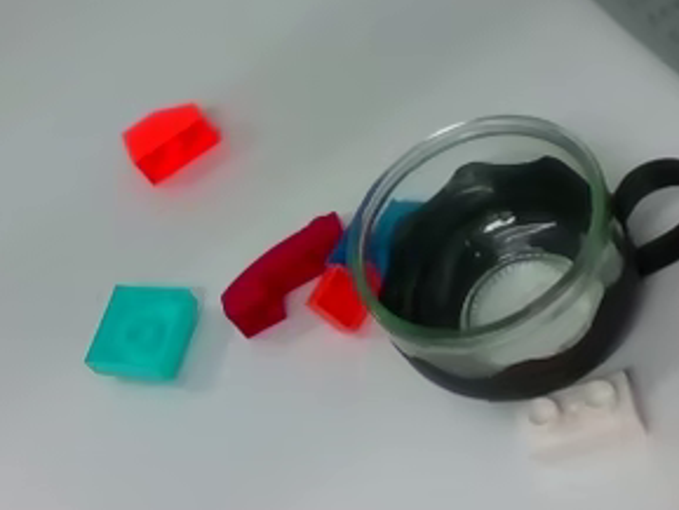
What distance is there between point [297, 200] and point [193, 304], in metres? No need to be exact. about 0.05 metres
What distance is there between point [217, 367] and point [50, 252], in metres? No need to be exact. about 0.11 metres
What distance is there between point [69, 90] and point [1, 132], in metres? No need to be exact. about 0.04 metres
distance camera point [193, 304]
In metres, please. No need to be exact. about 0.49 metres
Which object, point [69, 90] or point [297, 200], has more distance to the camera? point [69, 90]
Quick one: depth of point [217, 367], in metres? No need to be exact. about 0.48 metres
